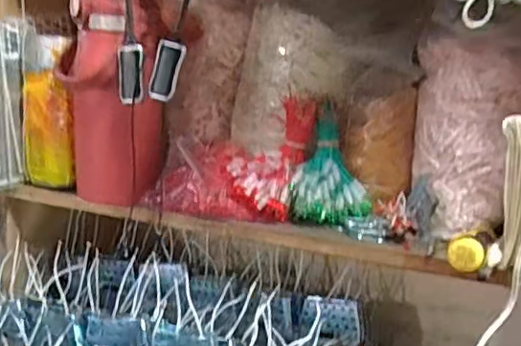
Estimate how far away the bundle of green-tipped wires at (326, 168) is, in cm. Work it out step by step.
Endpoints: (328, 102), (328, 225)
Real size ≈ 12.7 cm
Apparent size = 225 − 102 = 123 px
Focal length ≈ 590 px
Depth = focal length × real size ÷ apparent size = 590 × 12.7 ÷ 123 = 60.9 cm
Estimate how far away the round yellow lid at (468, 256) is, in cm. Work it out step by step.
Endpoints: (446, 253), (485, 253)
Real size ≈ 3.1 cm
Apparent size = 485 − 446 = 39 px
Depth = focal length × real size ÷ apparent size = 590 × 3.1 ÷ 39 = 46.9 cm
